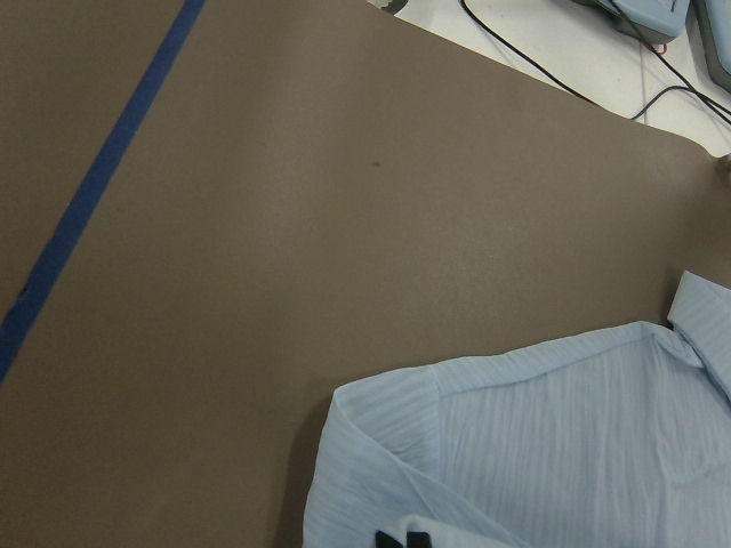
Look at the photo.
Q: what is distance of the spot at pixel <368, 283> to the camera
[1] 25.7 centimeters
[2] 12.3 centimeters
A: 1
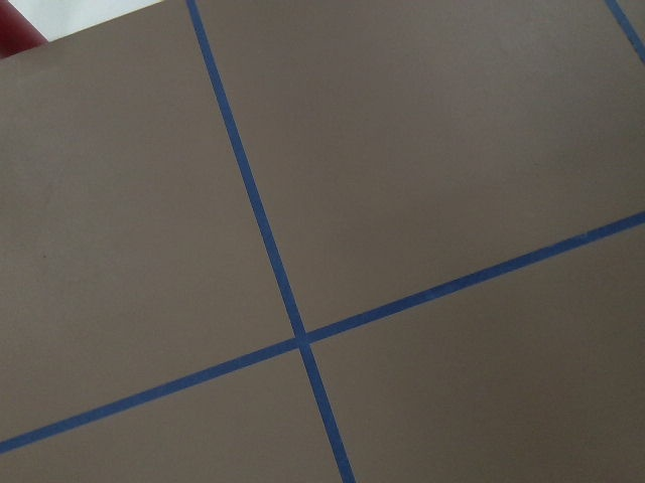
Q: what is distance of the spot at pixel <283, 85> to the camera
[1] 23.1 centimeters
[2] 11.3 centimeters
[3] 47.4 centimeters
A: 3
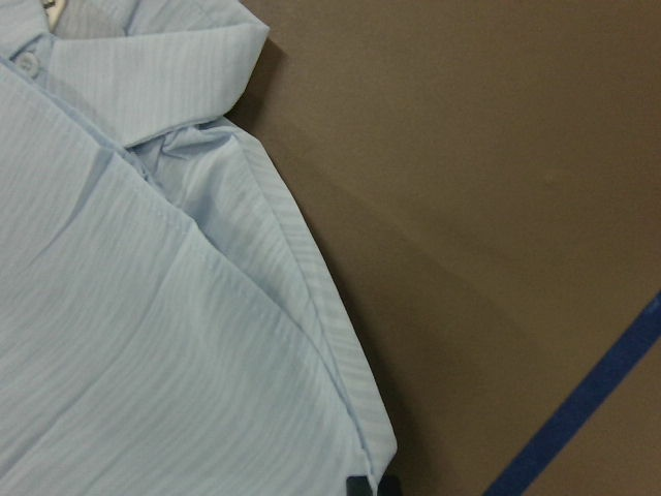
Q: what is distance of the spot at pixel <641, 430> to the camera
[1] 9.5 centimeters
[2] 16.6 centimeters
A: 2
